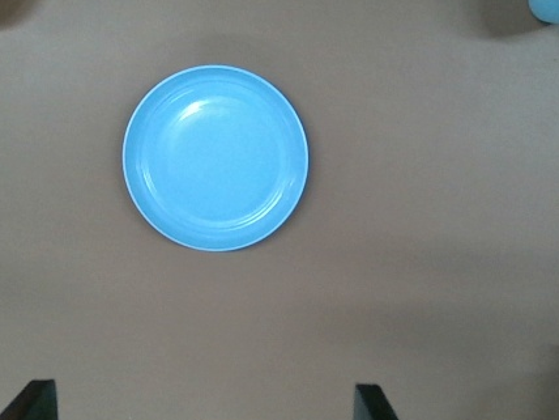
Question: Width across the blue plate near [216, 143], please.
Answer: About 20 centimeters

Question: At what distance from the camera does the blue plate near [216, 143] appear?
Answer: About 55 centimeters

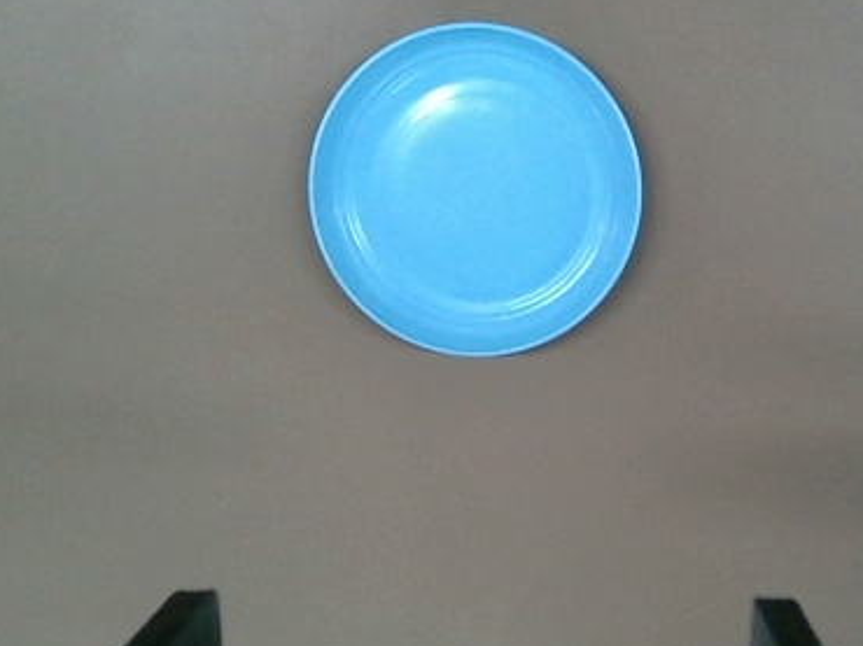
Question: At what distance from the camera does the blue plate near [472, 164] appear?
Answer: About 55 centimeters

